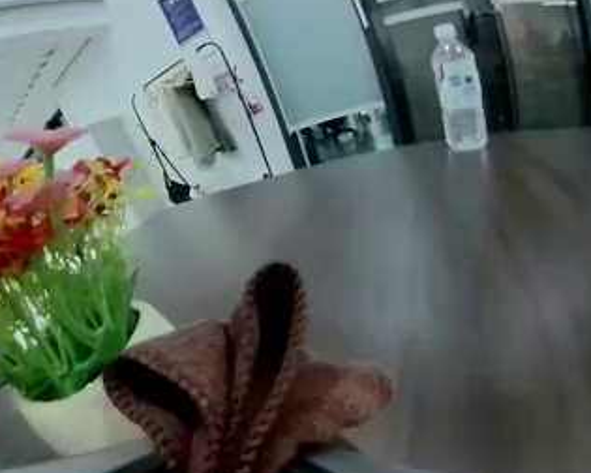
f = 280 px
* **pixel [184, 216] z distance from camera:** 26.1 inches
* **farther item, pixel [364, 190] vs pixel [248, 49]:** Pixel [248, 49]
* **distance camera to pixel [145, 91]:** 83.9 inches
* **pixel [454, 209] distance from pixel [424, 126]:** 89.2 inches
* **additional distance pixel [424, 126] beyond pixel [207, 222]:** 66.3 inches
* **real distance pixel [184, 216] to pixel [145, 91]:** 84.1 inches
